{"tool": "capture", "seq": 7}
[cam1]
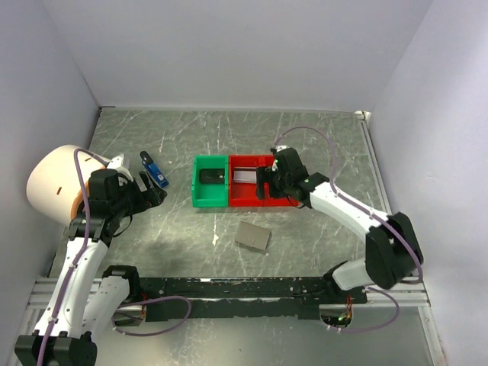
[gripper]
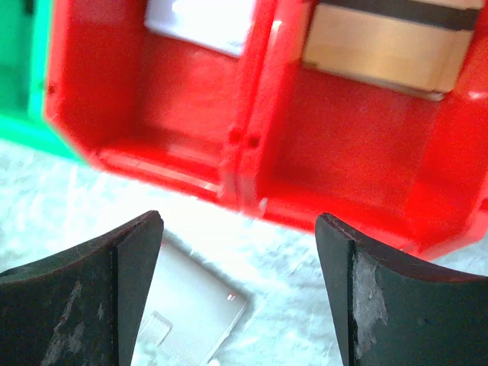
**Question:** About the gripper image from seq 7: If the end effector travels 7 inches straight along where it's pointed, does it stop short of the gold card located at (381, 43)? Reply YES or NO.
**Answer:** NO

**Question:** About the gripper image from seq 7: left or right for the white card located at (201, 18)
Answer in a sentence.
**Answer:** Relative to my fingers, the white card located at (201, 18) is on my left.

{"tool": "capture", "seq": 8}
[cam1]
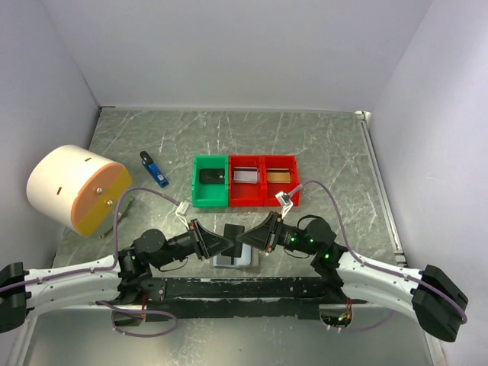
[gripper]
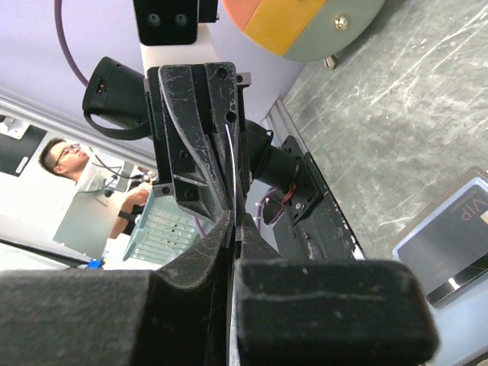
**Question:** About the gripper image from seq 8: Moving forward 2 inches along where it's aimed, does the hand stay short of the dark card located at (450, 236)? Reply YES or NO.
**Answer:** NO

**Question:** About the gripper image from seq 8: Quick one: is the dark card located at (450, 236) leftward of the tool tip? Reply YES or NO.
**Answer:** NO

